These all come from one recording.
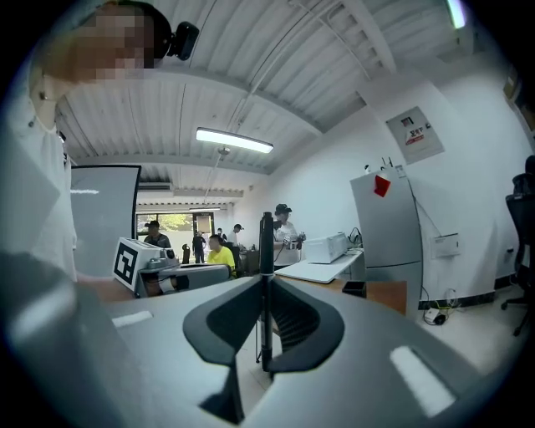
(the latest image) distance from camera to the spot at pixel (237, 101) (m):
1.4
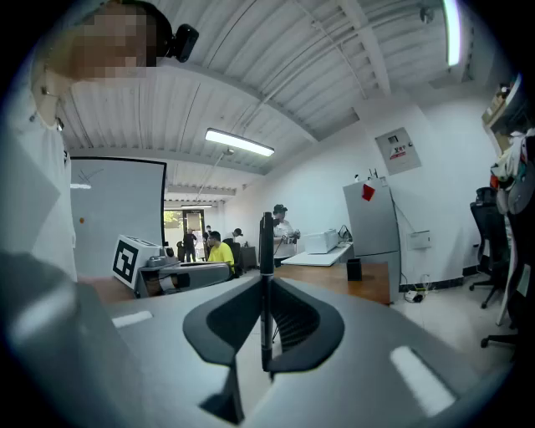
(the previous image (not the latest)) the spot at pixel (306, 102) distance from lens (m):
1.5
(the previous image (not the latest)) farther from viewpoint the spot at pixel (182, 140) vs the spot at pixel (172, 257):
spot at pixel (182, 140)
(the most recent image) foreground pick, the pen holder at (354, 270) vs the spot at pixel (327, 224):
pen holder at (354, 270)
